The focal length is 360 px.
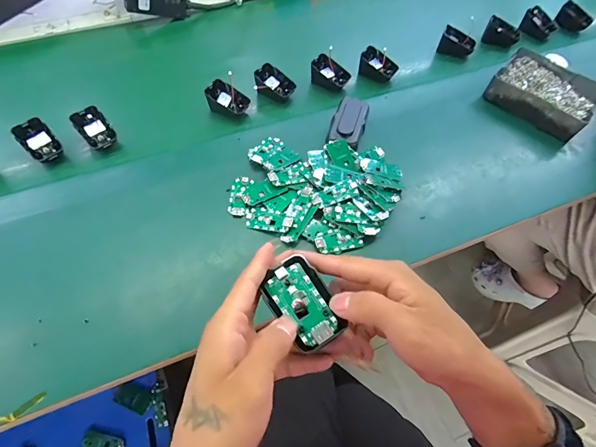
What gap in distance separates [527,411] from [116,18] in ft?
3.01

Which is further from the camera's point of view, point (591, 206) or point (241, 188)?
point (591, 206)

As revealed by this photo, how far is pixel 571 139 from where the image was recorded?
1.950 feet

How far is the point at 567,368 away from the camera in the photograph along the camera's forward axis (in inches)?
42.53

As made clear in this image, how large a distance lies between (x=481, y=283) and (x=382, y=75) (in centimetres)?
74.7

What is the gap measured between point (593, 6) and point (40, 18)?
1.48 m

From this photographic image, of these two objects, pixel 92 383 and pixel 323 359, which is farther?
pixel 92 383

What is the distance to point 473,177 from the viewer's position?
0.55 metres

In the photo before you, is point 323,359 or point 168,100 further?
point 168,100

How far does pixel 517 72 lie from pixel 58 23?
89.8cm

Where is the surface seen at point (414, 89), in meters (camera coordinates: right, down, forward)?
(0.215, -0.248, 0.664)

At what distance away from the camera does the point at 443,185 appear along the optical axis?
1.756 feet

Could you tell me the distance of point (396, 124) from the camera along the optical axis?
0.71 m

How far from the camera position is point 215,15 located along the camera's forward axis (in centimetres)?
80.5

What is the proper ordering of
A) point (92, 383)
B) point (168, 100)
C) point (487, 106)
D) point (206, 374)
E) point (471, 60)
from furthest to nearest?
point (168, 100)
point (471, 60)
point (487, 106)
point (92, 383)
point (206, 374)

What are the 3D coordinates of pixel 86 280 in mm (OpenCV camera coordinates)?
(-271, 73, 456)

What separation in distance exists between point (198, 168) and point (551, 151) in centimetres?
57.5

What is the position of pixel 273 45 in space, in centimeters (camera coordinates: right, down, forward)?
(-6.1, -43.3, 86.8)

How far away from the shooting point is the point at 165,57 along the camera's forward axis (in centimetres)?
82.3

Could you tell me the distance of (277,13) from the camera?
2.781 ft

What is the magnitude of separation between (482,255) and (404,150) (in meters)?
0.56

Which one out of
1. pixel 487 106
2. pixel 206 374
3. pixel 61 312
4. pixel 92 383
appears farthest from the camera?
pixel 487 106

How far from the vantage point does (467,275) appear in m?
1.15
